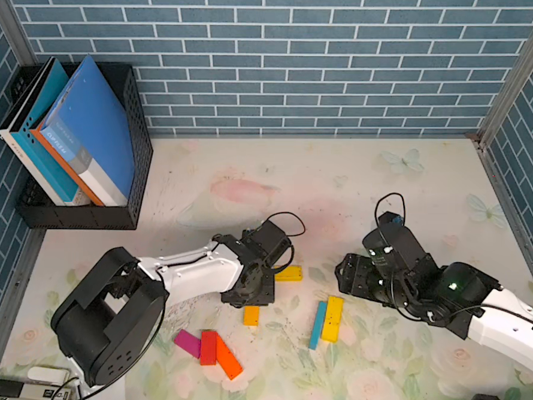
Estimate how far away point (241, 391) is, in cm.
82.1
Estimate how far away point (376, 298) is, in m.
0.690
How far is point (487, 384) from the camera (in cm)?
83.0
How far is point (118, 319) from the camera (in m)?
0.482
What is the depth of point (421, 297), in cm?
56.9
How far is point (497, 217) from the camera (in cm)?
107.8
